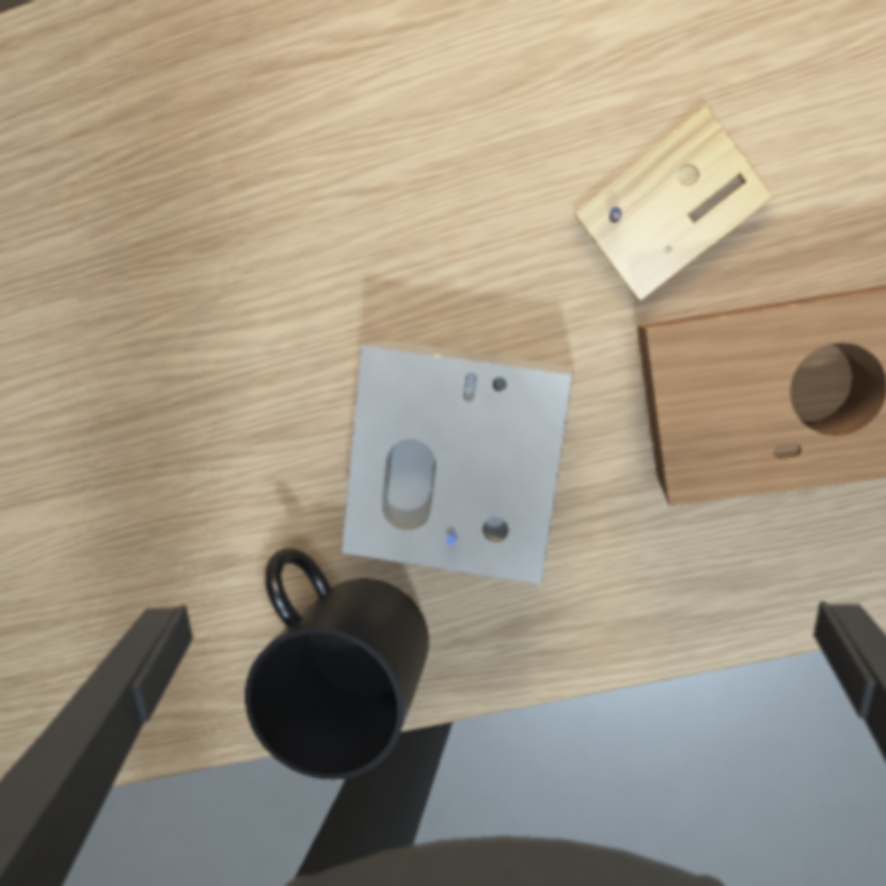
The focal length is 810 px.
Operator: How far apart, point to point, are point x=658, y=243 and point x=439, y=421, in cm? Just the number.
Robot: 16.1
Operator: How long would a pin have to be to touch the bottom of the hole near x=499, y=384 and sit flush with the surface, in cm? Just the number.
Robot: 1.6
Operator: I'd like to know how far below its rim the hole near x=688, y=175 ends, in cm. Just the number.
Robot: 0.5
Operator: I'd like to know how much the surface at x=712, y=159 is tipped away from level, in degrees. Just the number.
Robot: 0
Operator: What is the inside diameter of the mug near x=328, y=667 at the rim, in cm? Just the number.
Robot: 8.4
